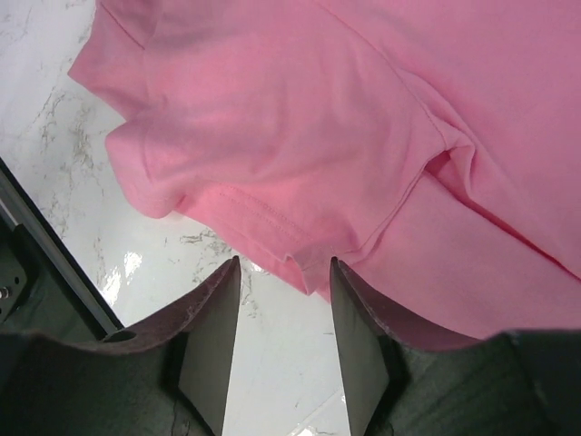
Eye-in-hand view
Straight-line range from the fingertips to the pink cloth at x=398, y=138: 93 mm.
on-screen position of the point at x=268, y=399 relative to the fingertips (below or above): Below.
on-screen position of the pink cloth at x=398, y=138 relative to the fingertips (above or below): Above.
